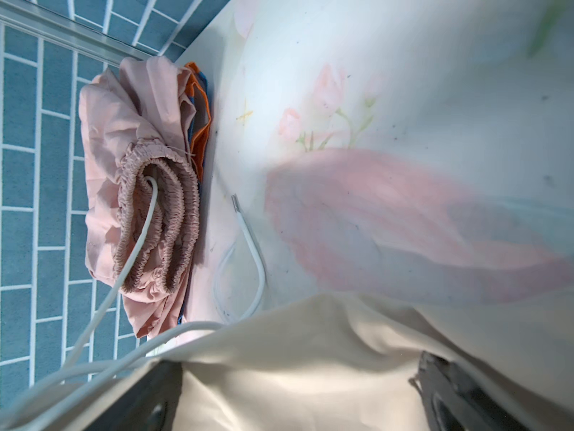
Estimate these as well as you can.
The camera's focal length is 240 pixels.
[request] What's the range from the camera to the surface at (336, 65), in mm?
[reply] 143
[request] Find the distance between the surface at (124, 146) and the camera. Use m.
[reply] 0.24
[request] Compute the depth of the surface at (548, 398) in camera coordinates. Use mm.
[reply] 67
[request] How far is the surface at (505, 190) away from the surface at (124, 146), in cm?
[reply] 29
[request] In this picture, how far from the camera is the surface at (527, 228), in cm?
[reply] 8
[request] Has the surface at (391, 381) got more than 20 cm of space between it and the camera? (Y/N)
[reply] N.
